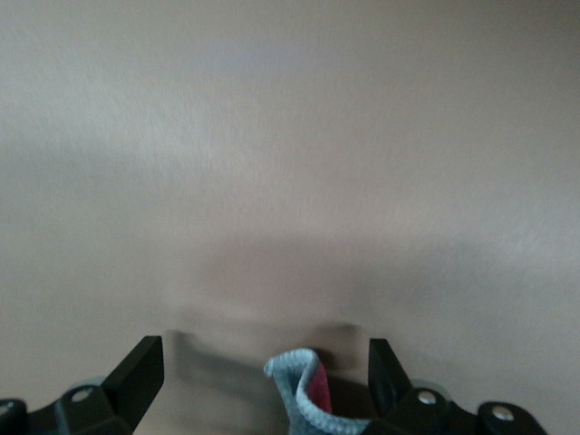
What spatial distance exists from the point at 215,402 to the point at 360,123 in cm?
13.8

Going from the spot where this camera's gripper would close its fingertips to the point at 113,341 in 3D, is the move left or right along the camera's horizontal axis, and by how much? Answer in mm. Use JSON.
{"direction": "left", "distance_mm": 69}

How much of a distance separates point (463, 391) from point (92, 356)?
6.51 inches

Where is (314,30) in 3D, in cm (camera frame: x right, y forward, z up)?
(1.0, 14.7, 8.0)

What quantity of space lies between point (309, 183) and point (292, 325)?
0.205 ft

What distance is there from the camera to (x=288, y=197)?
151 millimetres

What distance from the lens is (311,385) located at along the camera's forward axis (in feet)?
0.451

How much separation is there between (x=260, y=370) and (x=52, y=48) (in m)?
0.166

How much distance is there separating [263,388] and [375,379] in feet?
0.168

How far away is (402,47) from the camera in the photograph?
5.80 inches

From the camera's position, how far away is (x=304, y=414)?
12.4cm

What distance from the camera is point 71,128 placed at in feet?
0.493

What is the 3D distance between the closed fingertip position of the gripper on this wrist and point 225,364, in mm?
22

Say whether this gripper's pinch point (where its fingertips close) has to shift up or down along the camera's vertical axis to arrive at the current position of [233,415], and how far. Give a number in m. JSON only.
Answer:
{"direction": "down", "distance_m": 0.028}

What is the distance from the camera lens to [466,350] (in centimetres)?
15.3

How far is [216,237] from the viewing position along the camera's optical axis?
0.499 ft

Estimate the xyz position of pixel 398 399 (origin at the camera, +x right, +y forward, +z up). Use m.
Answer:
(0.034, 0.112, -0.058)

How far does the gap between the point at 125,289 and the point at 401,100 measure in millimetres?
145

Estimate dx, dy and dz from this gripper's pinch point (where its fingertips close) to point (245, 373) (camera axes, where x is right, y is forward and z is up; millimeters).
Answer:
(-10, -9, -9)

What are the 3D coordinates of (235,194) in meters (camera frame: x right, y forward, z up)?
(-0.025, 0.151, 0.011)

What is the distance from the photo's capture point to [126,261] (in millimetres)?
153

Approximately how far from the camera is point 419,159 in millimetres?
150
